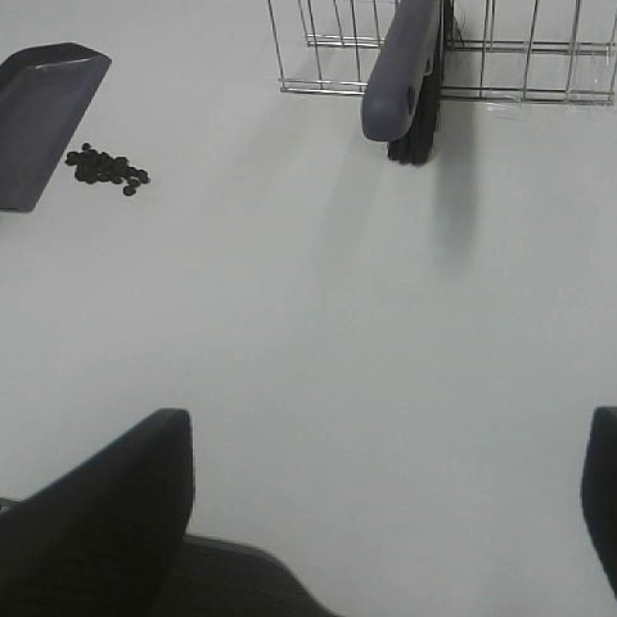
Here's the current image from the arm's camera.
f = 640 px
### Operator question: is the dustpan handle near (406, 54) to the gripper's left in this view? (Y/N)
N

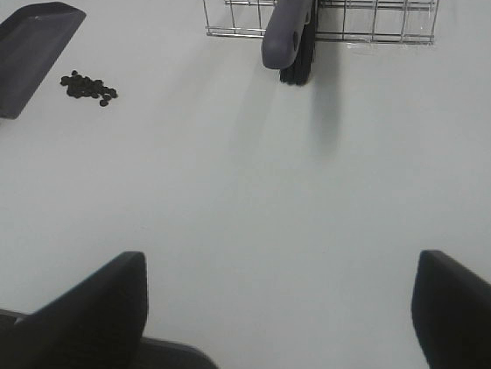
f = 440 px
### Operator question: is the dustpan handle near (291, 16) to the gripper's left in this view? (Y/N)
N

